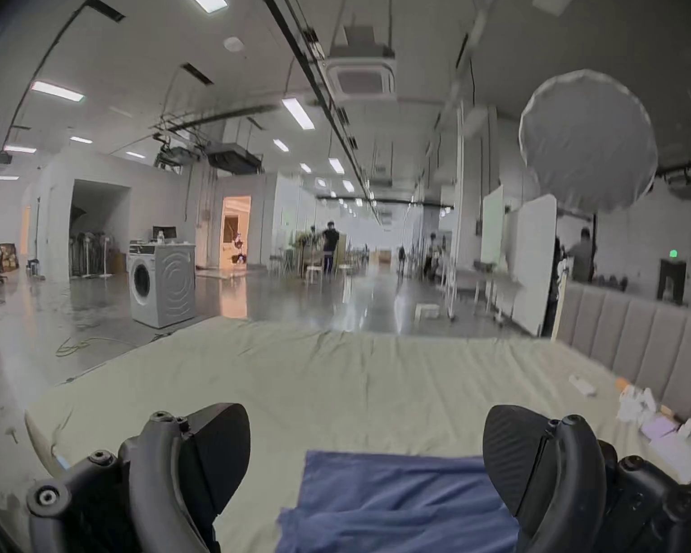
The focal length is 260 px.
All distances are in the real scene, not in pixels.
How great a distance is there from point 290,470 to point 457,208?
6.57 m

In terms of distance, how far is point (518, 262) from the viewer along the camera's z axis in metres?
3.30

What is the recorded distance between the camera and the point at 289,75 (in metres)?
4.77

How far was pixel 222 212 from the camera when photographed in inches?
292.14

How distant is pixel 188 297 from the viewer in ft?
8.31

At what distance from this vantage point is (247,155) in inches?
257.15

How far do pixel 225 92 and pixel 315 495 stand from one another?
8314 mm

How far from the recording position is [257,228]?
739.7 cm

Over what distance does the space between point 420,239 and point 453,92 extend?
14.658 ft

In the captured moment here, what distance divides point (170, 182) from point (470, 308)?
863.5 cm

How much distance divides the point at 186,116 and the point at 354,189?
6115 mm

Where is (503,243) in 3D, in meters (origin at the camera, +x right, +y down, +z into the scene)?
(2.753, -0.615, 3.905)

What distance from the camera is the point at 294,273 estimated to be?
6.91 metres

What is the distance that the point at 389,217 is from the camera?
312.03 inches

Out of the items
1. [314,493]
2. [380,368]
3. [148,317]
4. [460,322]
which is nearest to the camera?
[314,493]

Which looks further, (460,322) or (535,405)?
(460,322)

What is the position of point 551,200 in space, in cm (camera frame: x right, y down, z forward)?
(243.1, -95.0, 232.7)

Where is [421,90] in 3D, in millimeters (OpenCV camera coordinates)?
(1855, -4867, 5342)

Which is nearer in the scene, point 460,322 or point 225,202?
point 460,322

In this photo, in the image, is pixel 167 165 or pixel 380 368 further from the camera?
pixel 167 165

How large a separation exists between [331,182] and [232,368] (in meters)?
8.12

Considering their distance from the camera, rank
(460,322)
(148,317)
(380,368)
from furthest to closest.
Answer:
(460,322) → (148,317) → (380,368)

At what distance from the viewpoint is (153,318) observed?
2.15 metres
